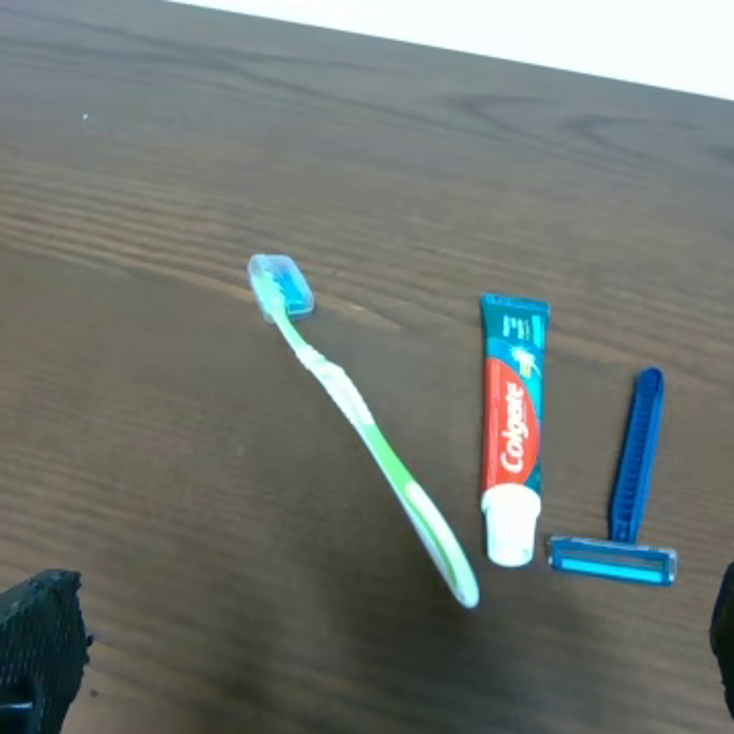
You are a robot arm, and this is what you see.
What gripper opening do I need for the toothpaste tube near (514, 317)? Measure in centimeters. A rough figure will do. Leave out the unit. 2
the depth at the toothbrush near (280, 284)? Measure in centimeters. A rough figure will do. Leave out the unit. 32
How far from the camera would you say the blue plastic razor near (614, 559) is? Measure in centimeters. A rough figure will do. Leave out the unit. 24
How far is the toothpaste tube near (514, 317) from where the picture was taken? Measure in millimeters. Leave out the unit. 322
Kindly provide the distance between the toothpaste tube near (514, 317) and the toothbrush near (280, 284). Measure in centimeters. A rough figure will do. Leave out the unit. 11
